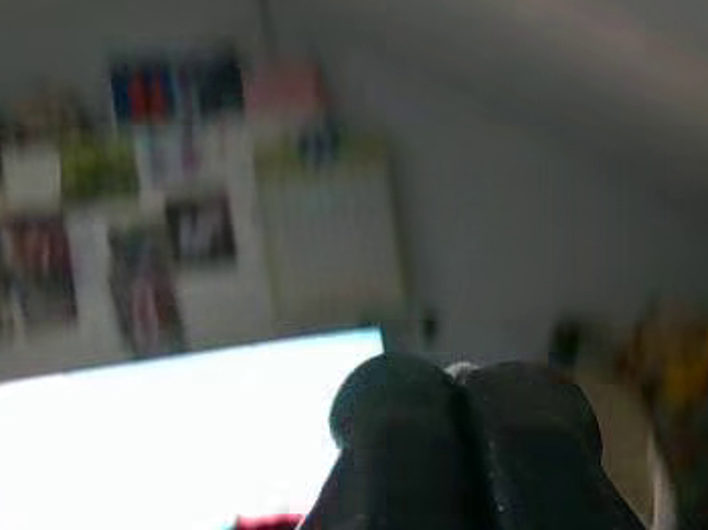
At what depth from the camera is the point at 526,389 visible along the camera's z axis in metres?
0.085

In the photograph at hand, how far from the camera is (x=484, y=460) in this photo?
74 millimetres

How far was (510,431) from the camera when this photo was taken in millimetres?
76

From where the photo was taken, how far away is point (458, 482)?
7.0 centimetres

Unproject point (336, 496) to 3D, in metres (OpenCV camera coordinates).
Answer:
(-0.002, 0.020, 0.069)

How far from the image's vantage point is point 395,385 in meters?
0.087

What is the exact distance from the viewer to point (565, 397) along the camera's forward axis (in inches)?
3.34

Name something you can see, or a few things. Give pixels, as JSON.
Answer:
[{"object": "bright screen", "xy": [142, 484]}]

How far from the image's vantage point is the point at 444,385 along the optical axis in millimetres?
90

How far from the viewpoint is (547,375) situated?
8.8 cm
